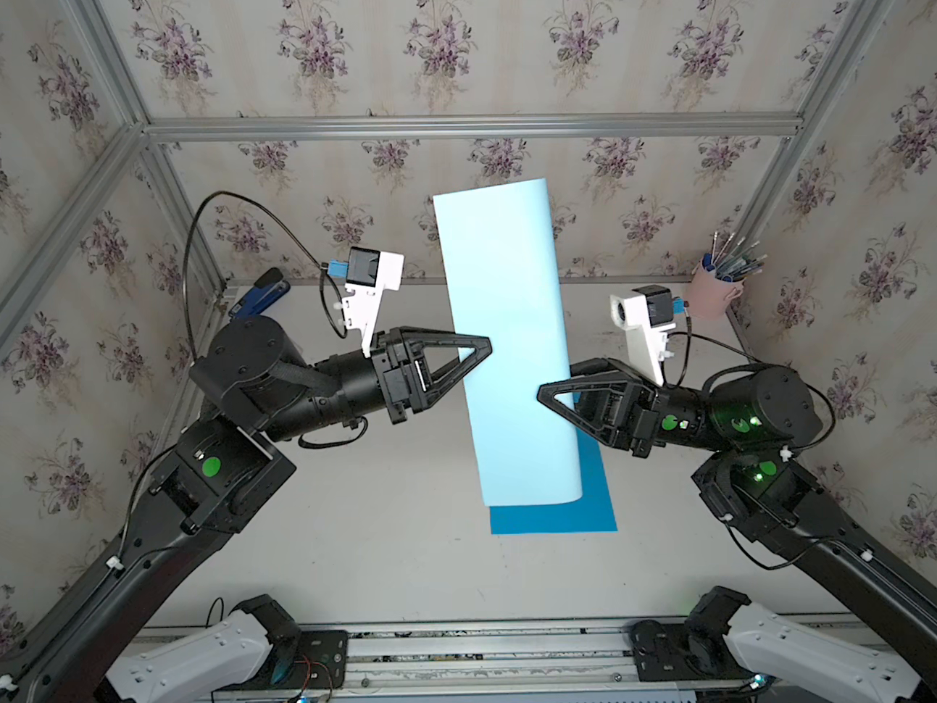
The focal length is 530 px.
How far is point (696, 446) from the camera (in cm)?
50.7
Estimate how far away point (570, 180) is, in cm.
109.1
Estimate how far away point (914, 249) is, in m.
0.784
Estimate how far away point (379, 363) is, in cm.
41.8
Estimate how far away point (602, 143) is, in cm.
103.3
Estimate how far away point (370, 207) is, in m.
1.122
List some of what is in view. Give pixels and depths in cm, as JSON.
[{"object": "blue black stapler", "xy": [266, 291], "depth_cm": 116.3}, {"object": "aluminium mounting rail", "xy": [593, 659], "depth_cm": 76.2}, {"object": "pens in cup", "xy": [730, 261], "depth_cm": 113.1}]
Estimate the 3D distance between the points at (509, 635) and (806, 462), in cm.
65.4
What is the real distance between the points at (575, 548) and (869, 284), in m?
0.642
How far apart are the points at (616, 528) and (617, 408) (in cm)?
49.4
